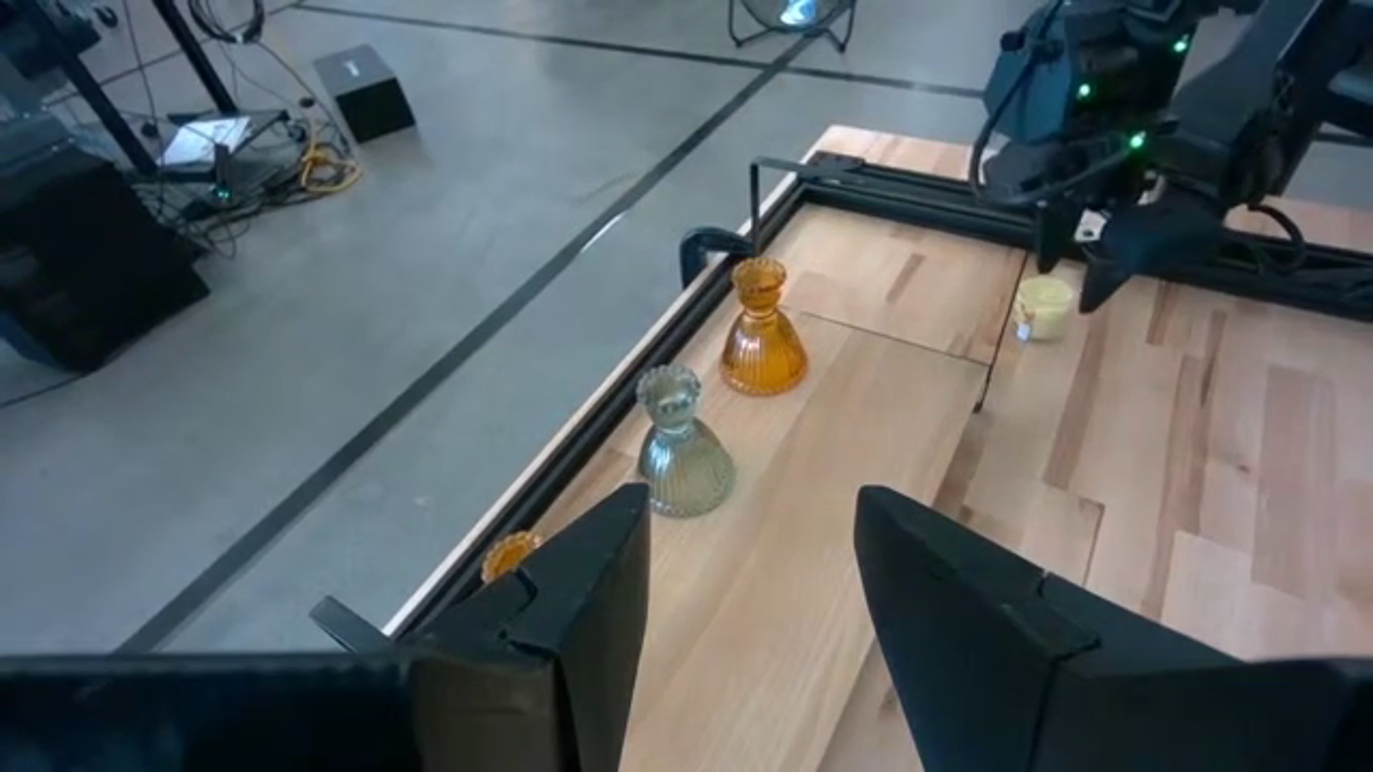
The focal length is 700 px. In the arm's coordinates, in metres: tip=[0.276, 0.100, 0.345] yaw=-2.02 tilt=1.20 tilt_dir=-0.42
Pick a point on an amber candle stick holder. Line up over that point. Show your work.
Amber candle stick holder: at (764, 352)
Going straight down, the gripper lands: below the image
Error right in the image ≈ 0.024 m
Error up in the image ≈ 0.346 m
Image right, in the arm's axes = (cos(yaw), sin(yaw)) = (cos(-2.02), sin(-2.02)) = (-0.434, -0.901)
Image up, in the arm's axes = (-sin(yaw), cos(yaw)) = (0.901, -0.434)
Move = error right · image right + error up · image up = 0.024 · (-0.434, -0.901) + 0.346 · (0.901, -0.434) = (0.301, -0.172) m
Goal = tip + move = (0.276, 0.100) + (0.301, -0.172) = (0.577, -0.072) m
Distance to move = √(0.301² + (-0.172)²) = 0.347 m
Already lined up (within 0.02 m)? 0.347 ≥ 0.02, so no
